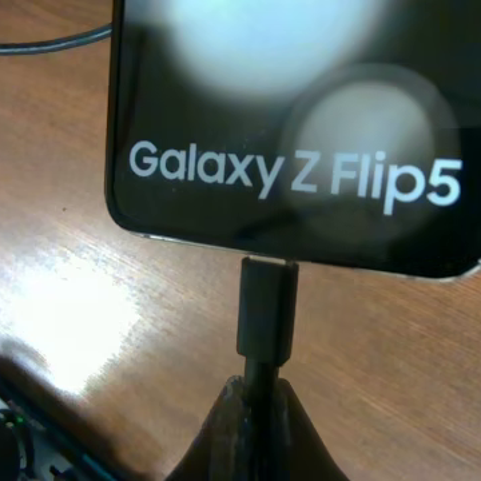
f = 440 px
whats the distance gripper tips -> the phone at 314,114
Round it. 0.06 meters
